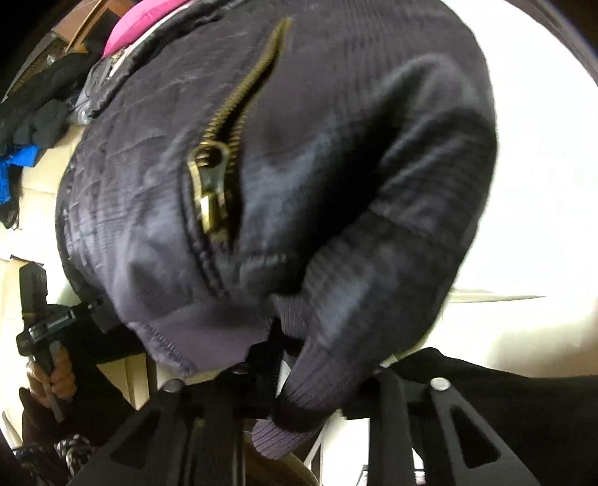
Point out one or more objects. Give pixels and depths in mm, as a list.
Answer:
- ribbed cuff (299, 407): 70 mm

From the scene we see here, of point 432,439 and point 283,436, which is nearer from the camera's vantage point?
point 432,439

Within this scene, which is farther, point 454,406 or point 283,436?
point 283,436

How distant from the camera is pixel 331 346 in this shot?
0.06 metres

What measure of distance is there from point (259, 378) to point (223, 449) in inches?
1.37

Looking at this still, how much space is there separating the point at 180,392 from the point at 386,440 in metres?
0.07

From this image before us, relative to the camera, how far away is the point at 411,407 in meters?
0.06

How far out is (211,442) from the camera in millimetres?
44

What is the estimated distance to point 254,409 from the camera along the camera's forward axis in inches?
2.57

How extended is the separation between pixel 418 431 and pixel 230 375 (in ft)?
0.23

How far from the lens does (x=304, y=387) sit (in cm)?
6.8

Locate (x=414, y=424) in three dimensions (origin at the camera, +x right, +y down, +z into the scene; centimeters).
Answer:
(3.6, 5.1, 5.3)

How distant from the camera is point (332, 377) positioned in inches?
2.53

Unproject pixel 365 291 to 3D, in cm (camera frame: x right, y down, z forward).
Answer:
(1.5, 0.7, 5.3)

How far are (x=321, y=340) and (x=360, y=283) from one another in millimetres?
21

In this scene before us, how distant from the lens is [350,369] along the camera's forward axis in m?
0.06

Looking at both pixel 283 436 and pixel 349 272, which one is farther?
pixel 283 436

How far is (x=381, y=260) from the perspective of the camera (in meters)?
0.05
